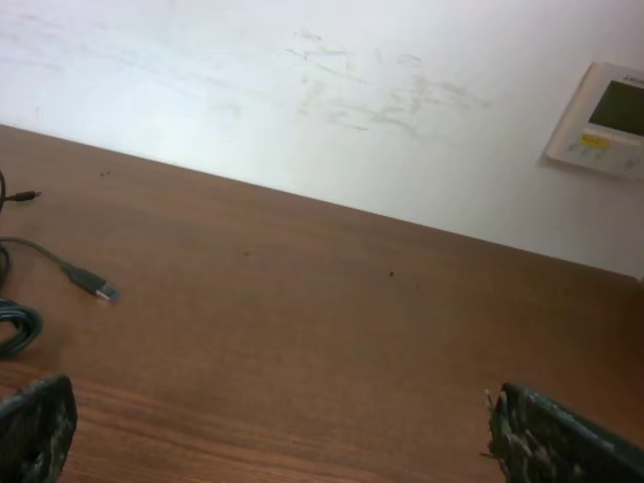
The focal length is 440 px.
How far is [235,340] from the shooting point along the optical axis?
1.131ft

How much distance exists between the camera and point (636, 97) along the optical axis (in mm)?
563

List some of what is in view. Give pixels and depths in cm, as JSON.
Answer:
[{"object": "wall thermostat", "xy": [631, 122], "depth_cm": 57.9}]

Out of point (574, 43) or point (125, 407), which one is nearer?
point (125, 407)

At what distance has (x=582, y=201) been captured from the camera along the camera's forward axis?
25.34 inches

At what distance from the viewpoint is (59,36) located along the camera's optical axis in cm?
52.0

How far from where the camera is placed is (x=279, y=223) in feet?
1.772

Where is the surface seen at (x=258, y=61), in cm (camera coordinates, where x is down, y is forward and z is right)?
(-22.7, 54.1, -8.1)

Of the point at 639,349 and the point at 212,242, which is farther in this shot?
the point at 639,349

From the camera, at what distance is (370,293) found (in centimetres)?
46.0

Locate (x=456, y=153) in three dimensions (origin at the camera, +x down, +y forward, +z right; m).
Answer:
(-0.119, 0.605, 0.181)

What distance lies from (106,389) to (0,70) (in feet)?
1.648

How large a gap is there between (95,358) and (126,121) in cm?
39.0

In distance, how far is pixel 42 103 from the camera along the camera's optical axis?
0.558 meters

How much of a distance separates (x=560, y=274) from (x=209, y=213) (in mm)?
492

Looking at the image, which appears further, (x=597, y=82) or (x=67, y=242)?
(x=597, y=82)

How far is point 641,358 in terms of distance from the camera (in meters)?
0.499

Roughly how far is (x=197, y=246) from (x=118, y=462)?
242 mm
